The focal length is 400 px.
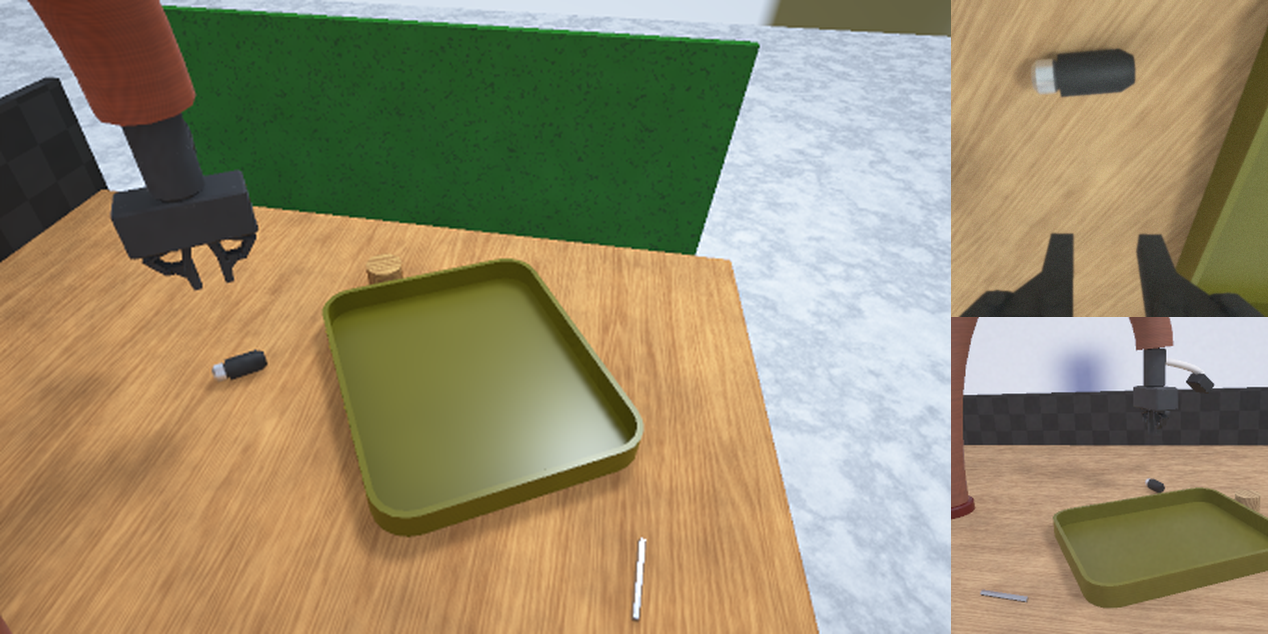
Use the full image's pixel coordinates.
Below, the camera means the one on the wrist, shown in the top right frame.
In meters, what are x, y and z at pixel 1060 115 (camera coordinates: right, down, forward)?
(-0.029, -0.026, 0.238)

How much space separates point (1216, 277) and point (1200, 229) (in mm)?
85

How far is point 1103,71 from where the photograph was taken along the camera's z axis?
198mm

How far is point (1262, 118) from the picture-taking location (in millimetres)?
215

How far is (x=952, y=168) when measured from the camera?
0.844ft

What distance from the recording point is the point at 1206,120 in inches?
9.81

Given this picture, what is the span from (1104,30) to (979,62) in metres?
0.069

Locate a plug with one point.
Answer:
[1085, 73]

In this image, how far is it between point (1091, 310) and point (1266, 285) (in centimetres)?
15.9

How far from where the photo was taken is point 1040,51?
21.0 centimetres

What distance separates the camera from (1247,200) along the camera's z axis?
29.4cm

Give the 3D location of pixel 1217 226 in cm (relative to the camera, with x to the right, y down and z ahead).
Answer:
(6.9, 4.4, 26.9)

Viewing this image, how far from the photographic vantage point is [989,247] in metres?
0.314

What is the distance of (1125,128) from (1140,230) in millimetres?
99

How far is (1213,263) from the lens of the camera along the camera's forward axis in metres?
0.342
